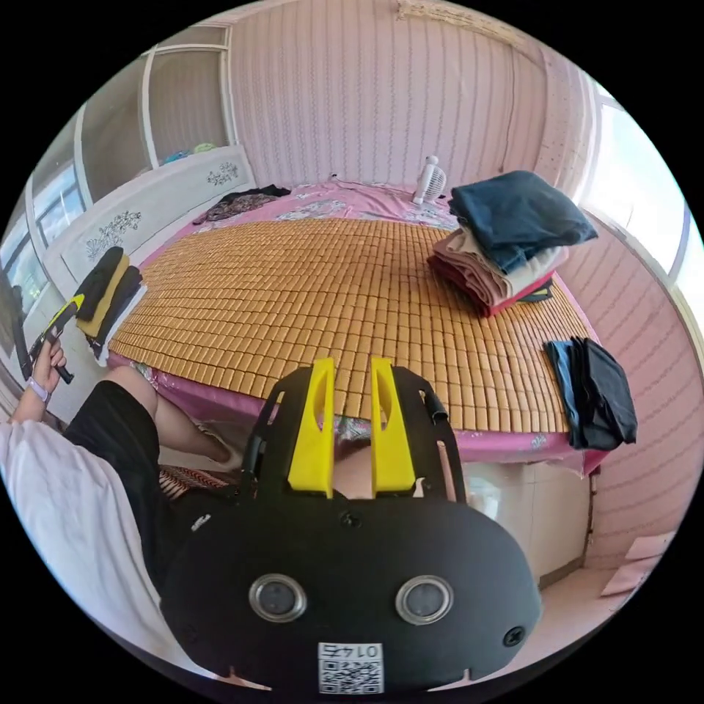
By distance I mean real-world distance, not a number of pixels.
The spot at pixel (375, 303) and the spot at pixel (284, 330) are 0.20 meters apart.
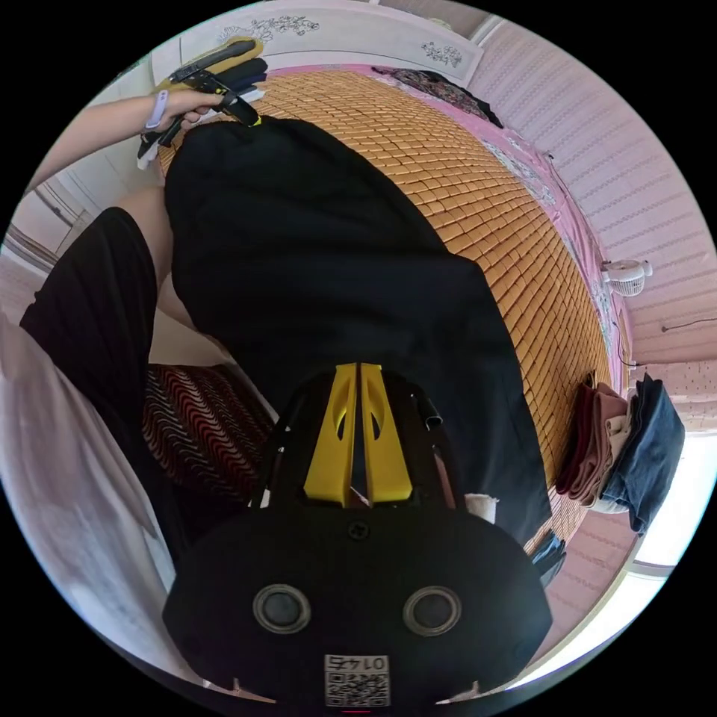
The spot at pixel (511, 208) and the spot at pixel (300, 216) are 0.47 meters apart.
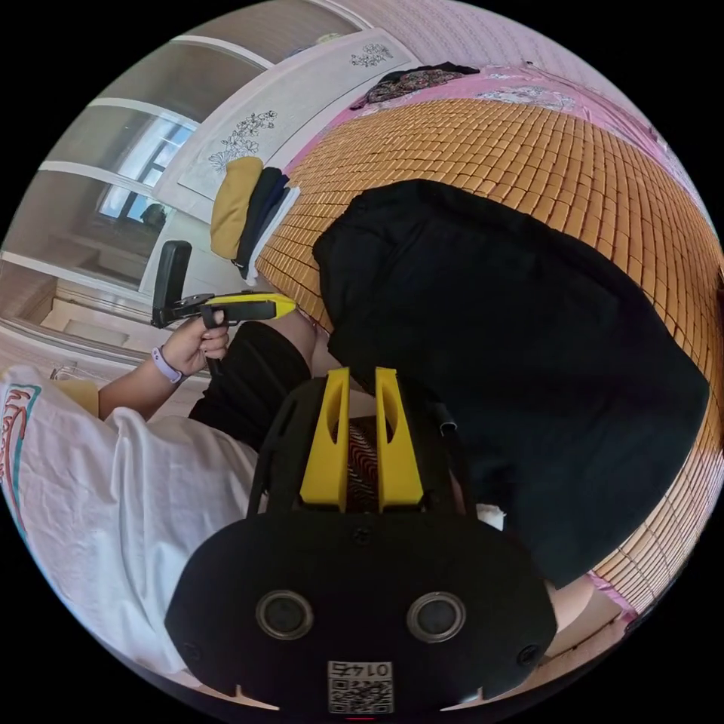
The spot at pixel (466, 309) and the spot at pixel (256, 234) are 0.61 meters apart.
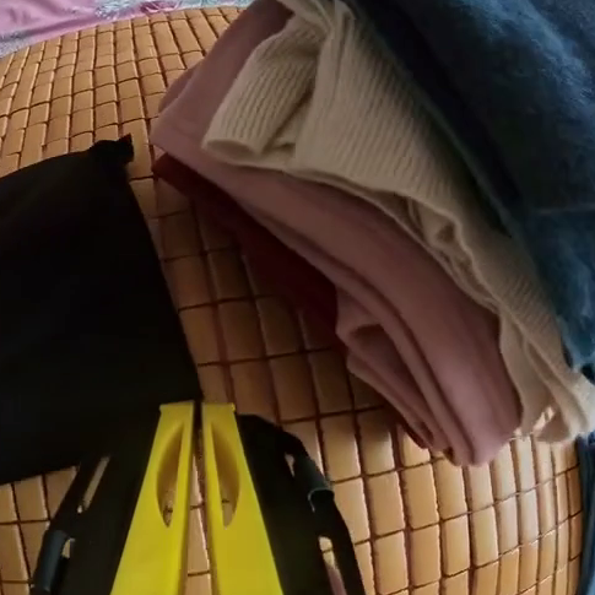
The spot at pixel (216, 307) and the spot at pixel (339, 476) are 0.12 meters apart.
